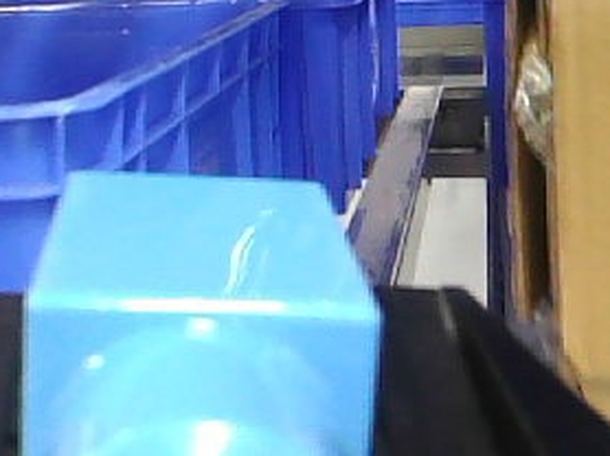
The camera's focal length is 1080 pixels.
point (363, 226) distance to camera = 72.1 cm
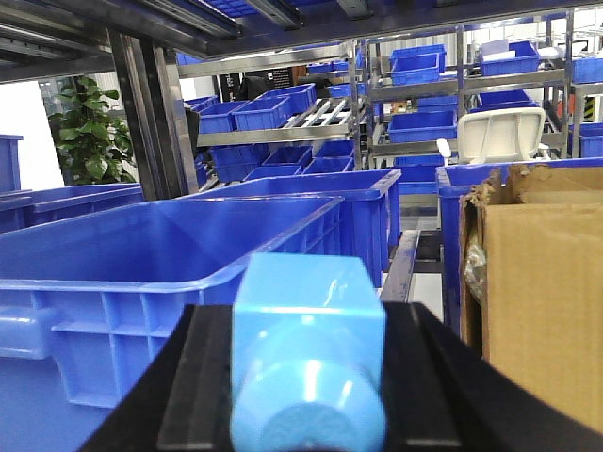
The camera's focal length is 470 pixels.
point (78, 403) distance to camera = 30.0 cm
